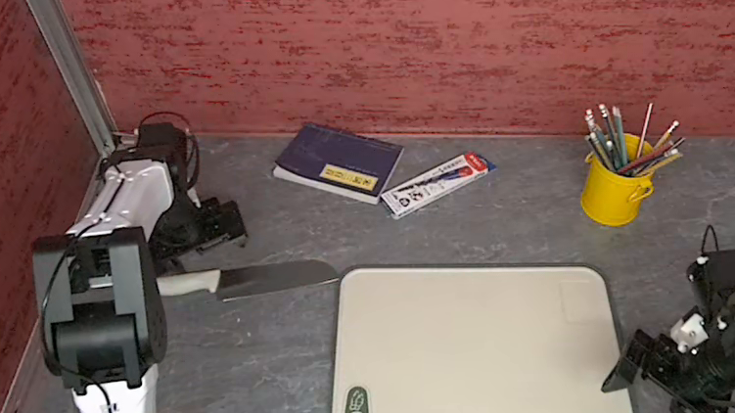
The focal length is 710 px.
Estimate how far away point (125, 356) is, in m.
0.62
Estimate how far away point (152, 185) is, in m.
0.76
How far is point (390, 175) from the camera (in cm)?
117.1
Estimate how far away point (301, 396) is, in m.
0.94
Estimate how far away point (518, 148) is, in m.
1.23
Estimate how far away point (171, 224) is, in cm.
90.4
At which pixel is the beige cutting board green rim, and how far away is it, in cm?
(425, 359), 95.9 cm
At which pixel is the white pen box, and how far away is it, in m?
(455, 174), 1.168 m
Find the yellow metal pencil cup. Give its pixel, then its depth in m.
(612, 199), 1.071 m
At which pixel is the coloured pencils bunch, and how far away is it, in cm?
(606, 134), 107.4 cm
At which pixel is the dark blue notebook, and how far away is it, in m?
(355, 167), 1.175 m
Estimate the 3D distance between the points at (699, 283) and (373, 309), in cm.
45.4
